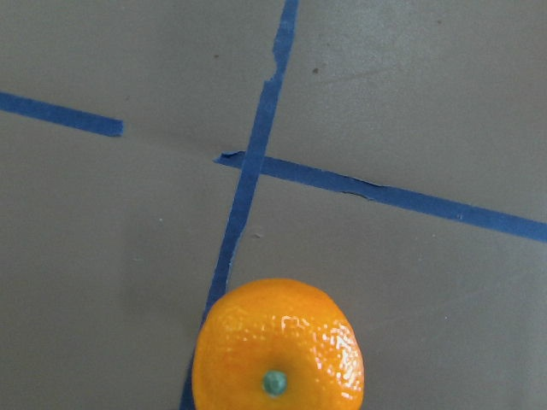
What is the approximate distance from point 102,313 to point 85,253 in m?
0.032

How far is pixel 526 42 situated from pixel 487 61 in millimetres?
25

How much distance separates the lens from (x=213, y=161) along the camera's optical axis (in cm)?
21.2

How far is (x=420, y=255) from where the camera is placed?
208 millimetres

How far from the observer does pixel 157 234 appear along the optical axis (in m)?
0.209

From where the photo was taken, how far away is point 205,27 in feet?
0.715

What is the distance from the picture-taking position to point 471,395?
0.664 ft

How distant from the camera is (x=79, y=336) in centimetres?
20.5

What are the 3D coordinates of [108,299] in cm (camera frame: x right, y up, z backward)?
(-8.7, -5.0, -20.6)

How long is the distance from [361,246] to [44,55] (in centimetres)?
20.2

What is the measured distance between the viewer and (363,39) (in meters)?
0.218

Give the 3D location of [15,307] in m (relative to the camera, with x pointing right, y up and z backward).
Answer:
(-0.135, -0.055, -0.206)

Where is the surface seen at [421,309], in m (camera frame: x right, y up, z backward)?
(0.077, -0.055, -0.206)

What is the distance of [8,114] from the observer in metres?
0.214

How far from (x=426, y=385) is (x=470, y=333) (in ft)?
0.115

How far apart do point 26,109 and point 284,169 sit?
0.144 metres

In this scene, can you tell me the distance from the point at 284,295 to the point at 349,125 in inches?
4.02

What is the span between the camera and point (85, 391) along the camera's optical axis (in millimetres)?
202
